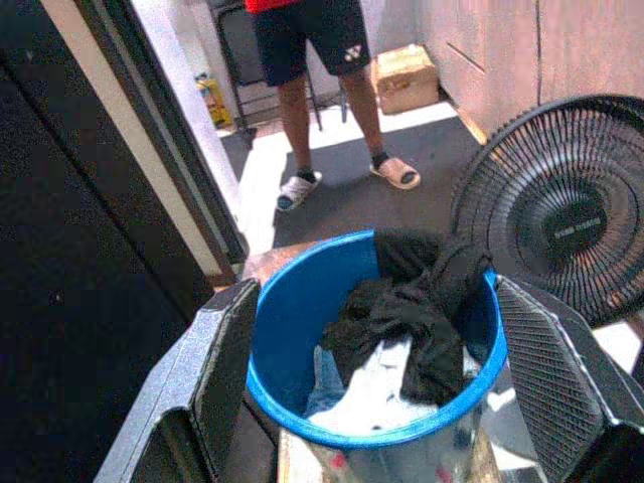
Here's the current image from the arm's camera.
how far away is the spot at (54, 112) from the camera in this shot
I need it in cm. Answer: It's about 36.0 cm away.
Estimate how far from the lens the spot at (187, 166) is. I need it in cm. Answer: Maybe 118.3 cm.
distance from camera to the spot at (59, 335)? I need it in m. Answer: Maybe 0.328 m.
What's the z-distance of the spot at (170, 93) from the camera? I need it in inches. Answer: 43.0 in.
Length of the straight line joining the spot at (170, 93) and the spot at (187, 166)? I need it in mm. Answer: Around 202 mm, point to point.
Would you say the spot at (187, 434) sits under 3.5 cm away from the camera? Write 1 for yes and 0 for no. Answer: 0
